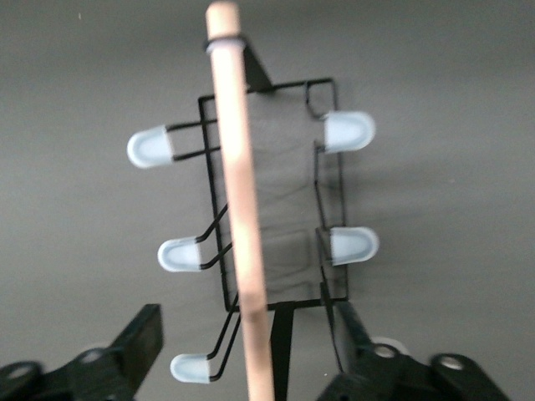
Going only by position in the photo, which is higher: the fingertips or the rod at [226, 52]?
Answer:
The rod at [226, 52].
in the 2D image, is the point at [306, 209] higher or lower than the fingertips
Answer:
Higher.
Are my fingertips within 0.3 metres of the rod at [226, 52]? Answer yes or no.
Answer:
Yes.
